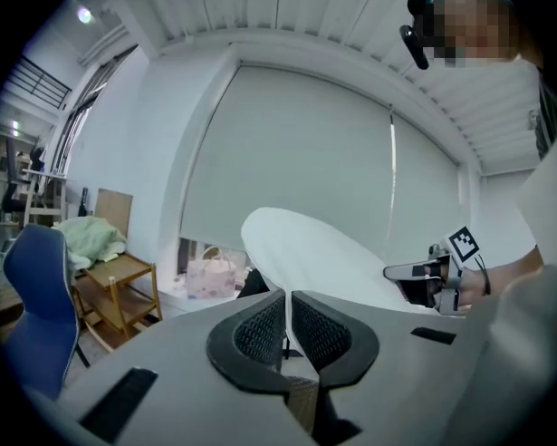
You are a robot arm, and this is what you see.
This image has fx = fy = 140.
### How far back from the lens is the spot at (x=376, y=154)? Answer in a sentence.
The spot at (x=376, y=154) sits about 99 centimetres away.

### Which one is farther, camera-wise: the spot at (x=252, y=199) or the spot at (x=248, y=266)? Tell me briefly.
Farther: the spot at (x=248, y=266)

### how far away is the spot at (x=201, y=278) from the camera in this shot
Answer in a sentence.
The camera is 77 centimetres from the spot at (x=201, y=278).

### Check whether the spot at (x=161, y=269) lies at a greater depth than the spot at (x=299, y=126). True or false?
False

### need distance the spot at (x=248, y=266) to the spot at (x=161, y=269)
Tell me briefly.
Roughly 72 centimetres in a straight line.

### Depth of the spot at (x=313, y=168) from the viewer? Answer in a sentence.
The depth is 97 centimetres.

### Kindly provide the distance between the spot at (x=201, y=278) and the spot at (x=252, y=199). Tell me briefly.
63 centimetres or so.

